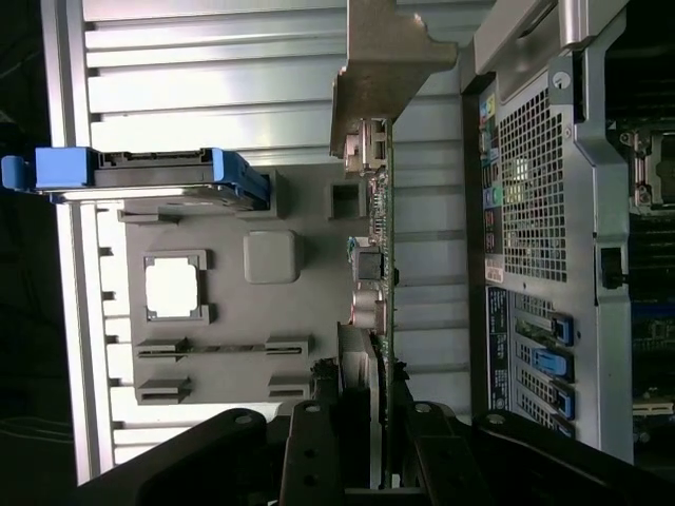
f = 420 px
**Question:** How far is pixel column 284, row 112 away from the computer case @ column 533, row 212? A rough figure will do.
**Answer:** 22 centimetres.

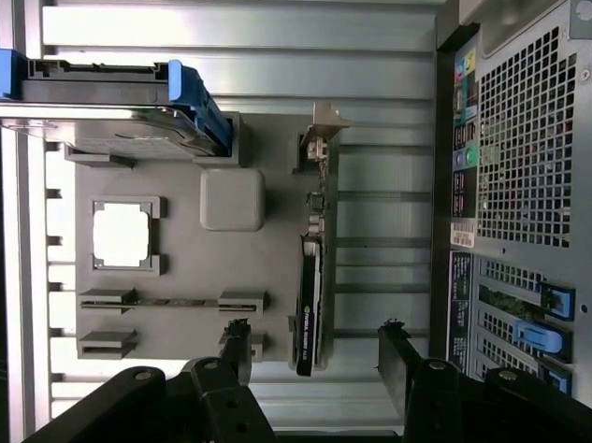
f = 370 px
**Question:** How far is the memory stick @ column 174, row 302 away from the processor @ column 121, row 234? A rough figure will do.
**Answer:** 7 centimetres.

